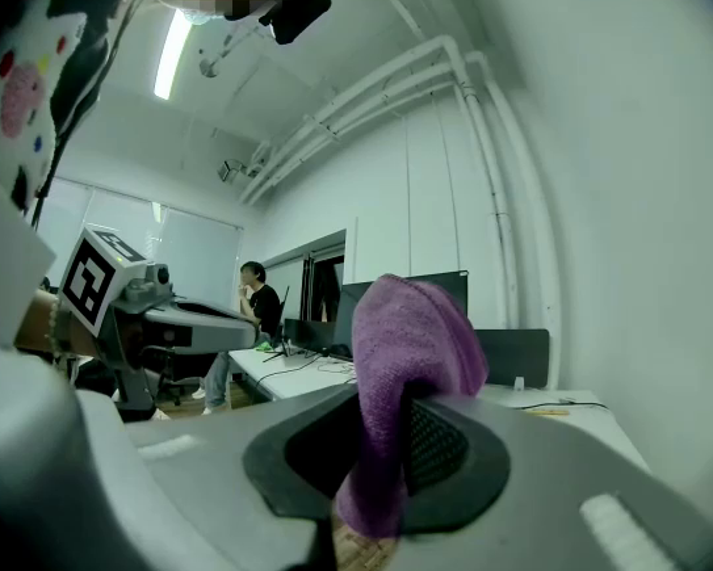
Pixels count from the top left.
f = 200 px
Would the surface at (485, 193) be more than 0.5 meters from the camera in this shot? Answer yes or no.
Yes
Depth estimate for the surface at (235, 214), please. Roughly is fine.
Roughly 3.0 meters
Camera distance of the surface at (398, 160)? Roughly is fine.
Roughly 1.4 meters
